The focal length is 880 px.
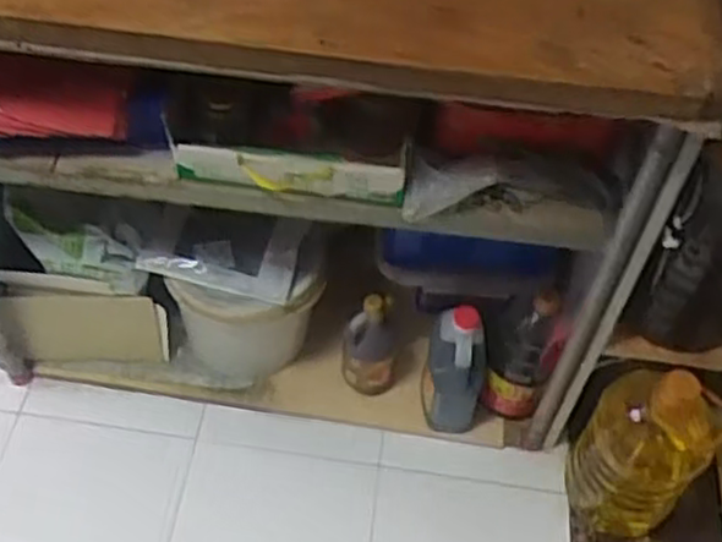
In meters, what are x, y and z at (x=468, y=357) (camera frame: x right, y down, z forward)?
(0.157, 0.126, 1.326)

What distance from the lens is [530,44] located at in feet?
2.60

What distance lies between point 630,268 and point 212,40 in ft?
1.89

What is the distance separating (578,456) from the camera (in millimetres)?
1356

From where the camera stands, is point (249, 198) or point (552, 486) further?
point (552, 486)

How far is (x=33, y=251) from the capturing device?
1.30 metres

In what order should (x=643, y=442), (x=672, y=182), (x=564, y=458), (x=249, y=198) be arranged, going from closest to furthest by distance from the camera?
1. (x=672, y=182)
2. (x=249, y=198)
3. (x=643, y=442)
4. (x=564, y=458)

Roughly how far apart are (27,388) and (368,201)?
73.5 cm

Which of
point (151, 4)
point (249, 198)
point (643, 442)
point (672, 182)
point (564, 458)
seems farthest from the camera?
point (564, 458)

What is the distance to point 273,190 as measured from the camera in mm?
1018

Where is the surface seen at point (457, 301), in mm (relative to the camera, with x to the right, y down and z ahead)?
(149, 46, 1393)

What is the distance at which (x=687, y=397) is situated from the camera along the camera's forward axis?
1.15 m

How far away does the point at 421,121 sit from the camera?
101.9 cm

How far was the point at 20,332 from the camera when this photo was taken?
1412 millimetres

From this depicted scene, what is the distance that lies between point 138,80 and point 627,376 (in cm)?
77.4

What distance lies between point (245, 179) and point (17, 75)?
0.898 ft

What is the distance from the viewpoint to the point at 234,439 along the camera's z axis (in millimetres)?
1438

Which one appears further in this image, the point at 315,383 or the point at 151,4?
the point at 315,383

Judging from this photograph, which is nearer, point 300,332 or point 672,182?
point 672,182

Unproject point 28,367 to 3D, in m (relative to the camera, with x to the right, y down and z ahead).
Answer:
(-0.542, 0.156, 1.442)

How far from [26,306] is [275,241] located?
15.99 inches

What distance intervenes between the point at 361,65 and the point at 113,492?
900mm

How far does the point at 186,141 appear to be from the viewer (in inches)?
39.00
